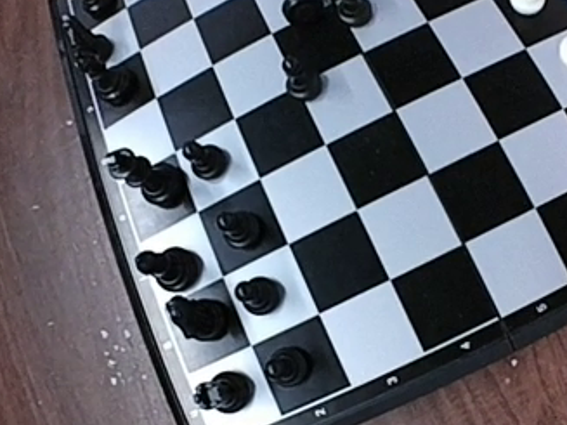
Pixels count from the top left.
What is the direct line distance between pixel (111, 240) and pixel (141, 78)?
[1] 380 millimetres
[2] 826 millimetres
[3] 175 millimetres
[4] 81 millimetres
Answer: [4] 81 millimetres
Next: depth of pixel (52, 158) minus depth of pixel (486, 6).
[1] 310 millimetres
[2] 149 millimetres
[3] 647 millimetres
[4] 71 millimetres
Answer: [4] 71 millimetres
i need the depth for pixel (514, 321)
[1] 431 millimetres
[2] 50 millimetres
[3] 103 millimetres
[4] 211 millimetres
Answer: [4] 211 millimetres
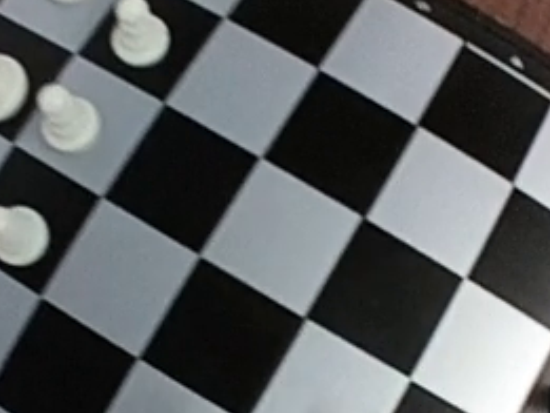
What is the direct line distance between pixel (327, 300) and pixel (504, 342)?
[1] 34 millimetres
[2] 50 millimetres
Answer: [2] 50 millimetres
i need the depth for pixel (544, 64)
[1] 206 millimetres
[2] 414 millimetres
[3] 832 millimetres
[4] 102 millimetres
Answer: [1] 206 millimetres
